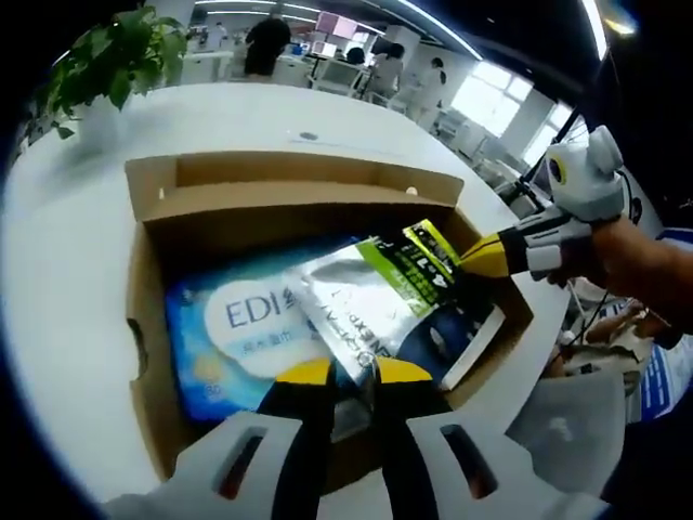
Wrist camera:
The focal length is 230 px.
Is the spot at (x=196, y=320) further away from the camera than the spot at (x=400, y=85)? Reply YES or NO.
NO
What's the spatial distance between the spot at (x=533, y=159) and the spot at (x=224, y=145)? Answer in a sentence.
The distance separating the spot at (x=533, y=159) and the spot at (x=224, y=145) is roughly 488.1 cm.
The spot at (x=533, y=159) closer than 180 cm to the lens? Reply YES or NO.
NO
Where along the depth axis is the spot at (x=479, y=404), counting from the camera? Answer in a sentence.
The spot at (x=479, y=404) has a depth from the camera of 18.5 cm.
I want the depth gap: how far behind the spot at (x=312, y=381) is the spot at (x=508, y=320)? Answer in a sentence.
The additional distance from the camera to the spot at (x=508, y=320), beyond the spot at (x=312, y=381), is 10.7 cm.
